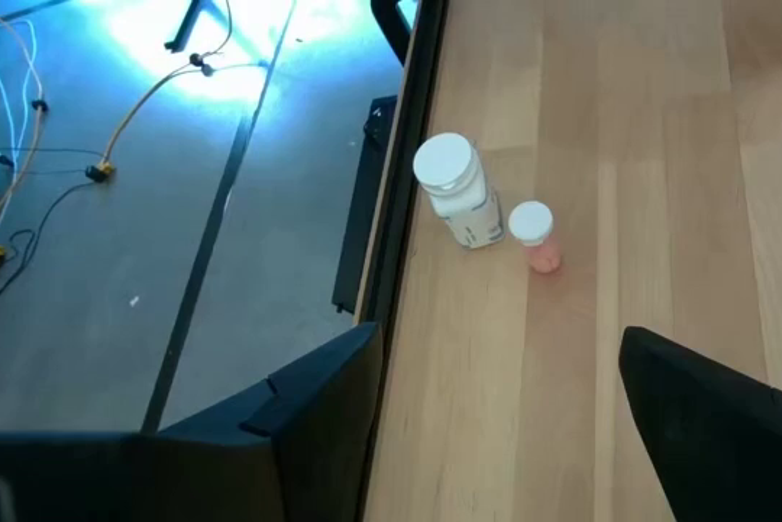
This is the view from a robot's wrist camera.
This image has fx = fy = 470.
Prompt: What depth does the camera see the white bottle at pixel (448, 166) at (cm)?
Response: Roughly 28.9 centimetres from the viewpoint.

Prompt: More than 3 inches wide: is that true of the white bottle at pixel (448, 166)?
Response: no

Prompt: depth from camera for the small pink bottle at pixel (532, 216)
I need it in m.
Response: I'd say 0.282 metres.

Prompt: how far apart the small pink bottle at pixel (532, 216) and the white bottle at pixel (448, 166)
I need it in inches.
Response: 2.4 inches or so.

